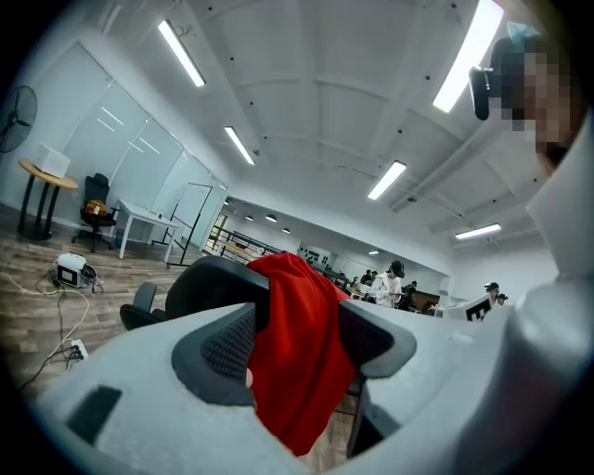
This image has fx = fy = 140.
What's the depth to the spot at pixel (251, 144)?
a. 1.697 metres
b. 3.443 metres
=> b
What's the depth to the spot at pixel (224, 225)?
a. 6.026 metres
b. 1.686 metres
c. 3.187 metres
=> a
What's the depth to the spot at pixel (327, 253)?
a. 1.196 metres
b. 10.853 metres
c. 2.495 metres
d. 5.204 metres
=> d
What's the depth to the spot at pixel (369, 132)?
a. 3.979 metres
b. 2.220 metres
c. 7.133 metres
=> b
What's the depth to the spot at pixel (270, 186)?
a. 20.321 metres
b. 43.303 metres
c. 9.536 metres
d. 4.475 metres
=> d
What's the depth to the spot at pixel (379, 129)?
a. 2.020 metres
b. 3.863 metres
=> a
